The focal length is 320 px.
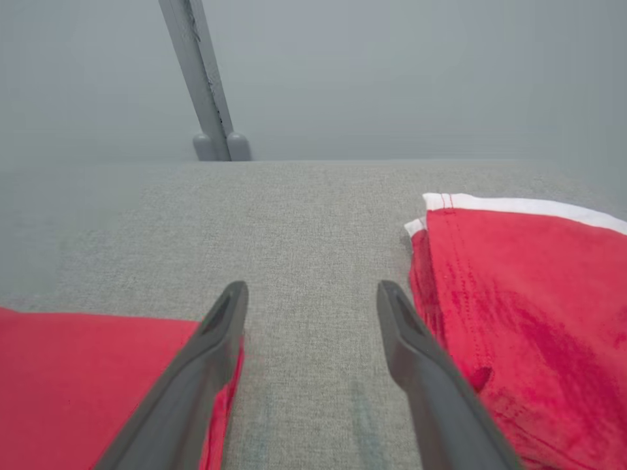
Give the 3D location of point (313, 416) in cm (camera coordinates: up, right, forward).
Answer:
(-9.0, 0.0, 15.3)

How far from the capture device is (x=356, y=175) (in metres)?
0.321

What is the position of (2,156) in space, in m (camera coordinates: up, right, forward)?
(0.183, -0.719, 0.723)

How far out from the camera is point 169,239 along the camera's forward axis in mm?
247

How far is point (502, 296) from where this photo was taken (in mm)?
158

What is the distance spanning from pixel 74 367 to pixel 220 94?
1.813ft

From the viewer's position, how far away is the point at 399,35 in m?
0.517

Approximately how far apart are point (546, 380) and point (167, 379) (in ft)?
0.498

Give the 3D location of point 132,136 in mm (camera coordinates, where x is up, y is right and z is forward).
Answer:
(204, -374, 673)

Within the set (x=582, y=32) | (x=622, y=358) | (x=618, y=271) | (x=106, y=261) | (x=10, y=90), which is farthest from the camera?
(x=10, y=90)

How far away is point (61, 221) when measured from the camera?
0.271 m

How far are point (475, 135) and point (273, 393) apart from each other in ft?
2.035

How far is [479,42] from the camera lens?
1.692 ft

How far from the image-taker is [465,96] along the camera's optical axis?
57.3 centimetres

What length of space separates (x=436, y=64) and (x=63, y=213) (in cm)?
55.5

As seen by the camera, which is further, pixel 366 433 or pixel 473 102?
pixel 473 102

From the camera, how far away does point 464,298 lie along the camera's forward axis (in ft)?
0.537

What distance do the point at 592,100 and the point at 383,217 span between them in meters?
0.555

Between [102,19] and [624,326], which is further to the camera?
[102,19]

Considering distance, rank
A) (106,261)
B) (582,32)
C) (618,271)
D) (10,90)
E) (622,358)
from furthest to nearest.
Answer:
(10,90)
(582,32)
(106,261)
(618,271)
(622,358)

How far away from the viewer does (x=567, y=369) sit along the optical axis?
5.33 inches

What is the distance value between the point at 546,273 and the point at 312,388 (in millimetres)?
136
